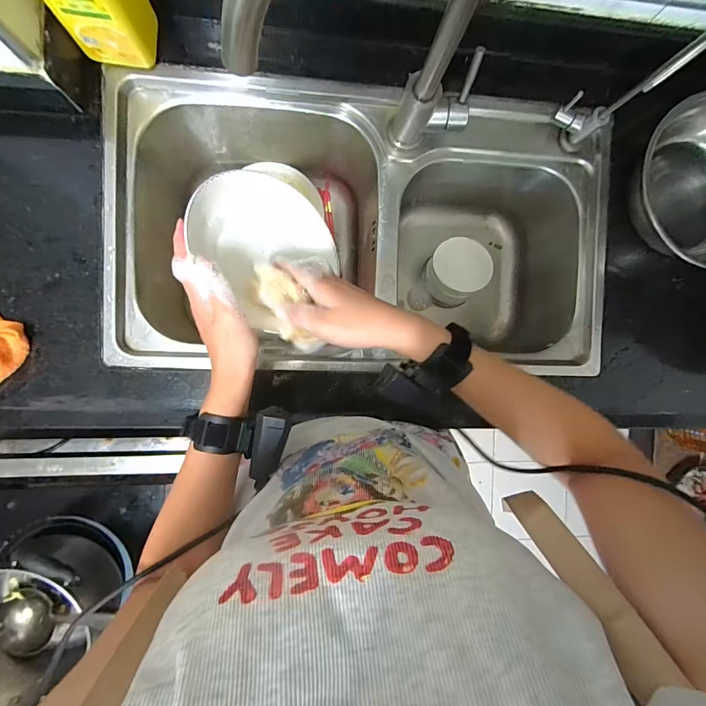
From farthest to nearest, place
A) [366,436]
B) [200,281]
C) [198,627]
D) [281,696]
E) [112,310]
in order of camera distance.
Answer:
[112,310] → [366,436] → [200,281] → [198,627] → [281,696]

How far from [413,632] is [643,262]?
0.642 m

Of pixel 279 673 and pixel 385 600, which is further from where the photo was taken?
pixel 385 600

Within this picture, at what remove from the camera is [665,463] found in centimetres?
130.3

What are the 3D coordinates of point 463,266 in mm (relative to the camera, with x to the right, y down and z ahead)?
(203, -158, 699)

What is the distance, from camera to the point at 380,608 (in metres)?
0.202

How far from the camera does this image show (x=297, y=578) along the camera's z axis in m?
0.215

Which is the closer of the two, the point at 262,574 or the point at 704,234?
the point at 262,574

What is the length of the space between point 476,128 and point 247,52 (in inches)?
17.40

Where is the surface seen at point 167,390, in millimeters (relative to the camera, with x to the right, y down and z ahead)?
(-246, 50, 505)

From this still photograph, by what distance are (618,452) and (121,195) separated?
622mm

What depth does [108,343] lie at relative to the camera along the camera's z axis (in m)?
0.497

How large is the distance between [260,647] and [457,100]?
22.65 inches

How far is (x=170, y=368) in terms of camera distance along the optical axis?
51.4 centimetres

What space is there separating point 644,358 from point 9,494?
3.239ft

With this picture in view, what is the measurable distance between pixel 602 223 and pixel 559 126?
0.499 feet

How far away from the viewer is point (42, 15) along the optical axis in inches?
16.06

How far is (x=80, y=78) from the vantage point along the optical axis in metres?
0.464

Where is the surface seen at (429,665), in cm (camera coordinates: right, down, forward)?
(3.6, 14.7, 17.9)

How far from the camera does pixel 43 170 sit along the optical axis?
19.11 inches

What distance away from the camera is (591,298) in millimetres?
576

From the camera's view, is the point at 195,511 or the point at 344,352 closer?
the point at 195,511

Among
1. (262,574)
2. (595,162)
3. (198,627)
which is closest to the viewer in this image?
(198,627)
